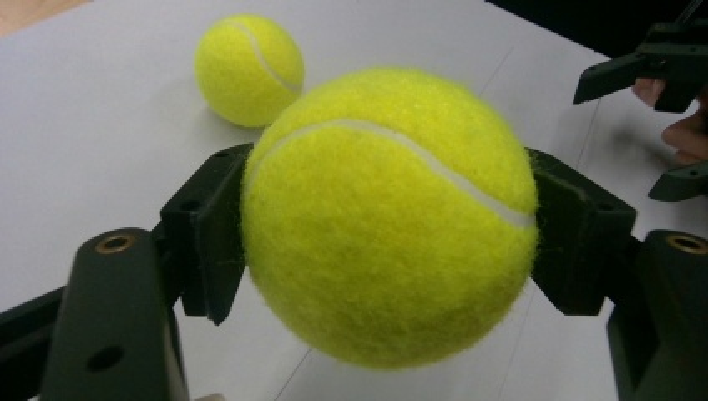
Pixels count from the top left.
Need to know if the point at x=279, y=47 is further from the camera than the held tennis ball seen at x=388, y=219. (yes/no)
Yes
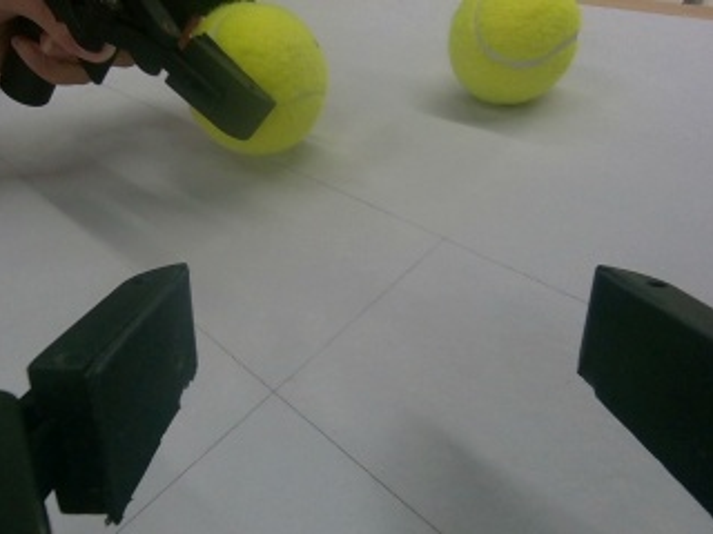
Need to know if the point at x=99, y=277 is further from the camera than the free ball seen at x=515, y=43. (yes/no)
No
